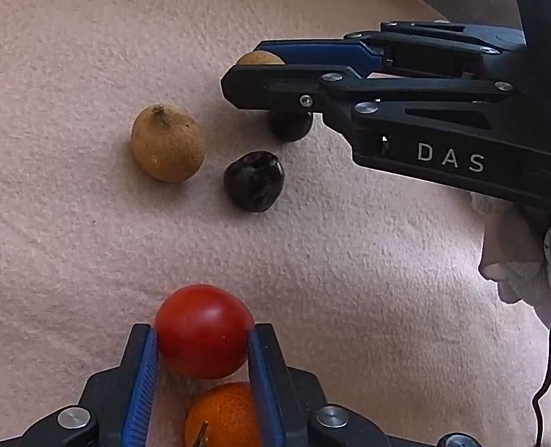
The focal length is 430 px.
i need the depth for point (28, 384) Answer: Point (28, 384) appears at a camera distance of 0.104 m.
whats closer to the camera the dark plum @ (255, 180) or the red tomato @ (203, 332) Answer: Checking the dark plum @ (255, 180) against the red tomato @ (203, 332), the one with less depth is the red tomato.
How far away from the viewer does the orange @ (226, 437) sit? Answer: From the lens, the orange @ (226, 437) is about 0.110 m away.
